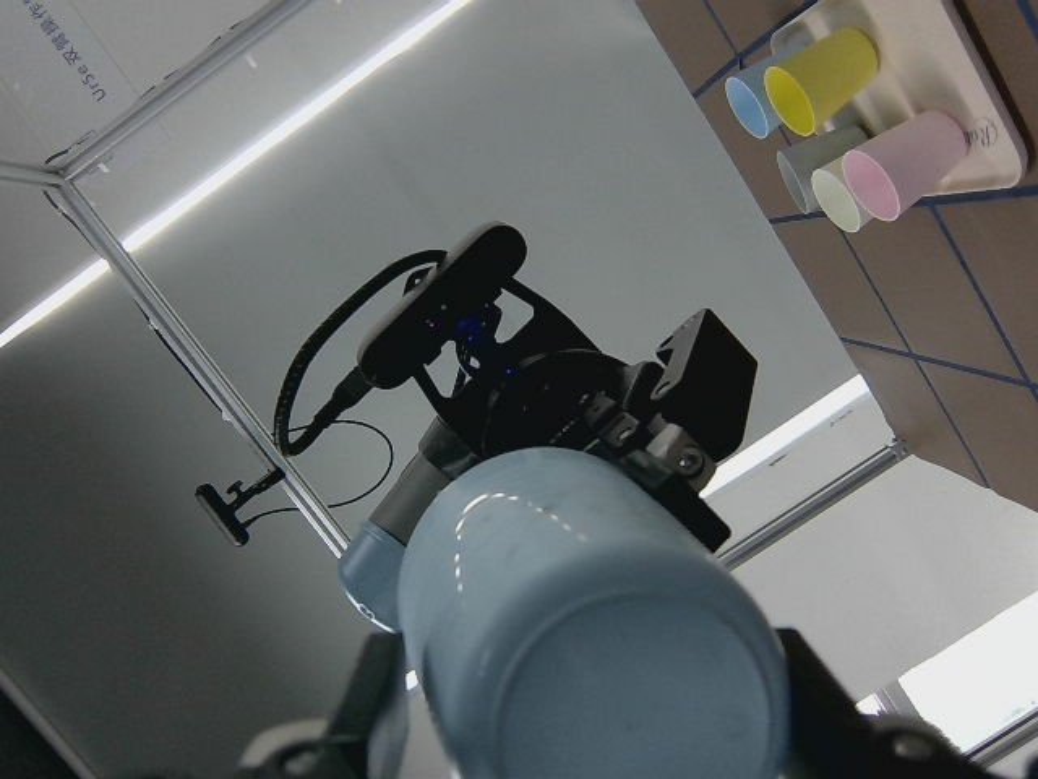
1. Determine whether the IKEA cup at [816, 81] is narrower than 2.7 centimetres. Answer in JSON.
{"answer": false}
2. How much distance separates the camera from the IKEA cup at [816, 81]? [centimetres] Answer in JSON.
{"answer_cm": 70.9}
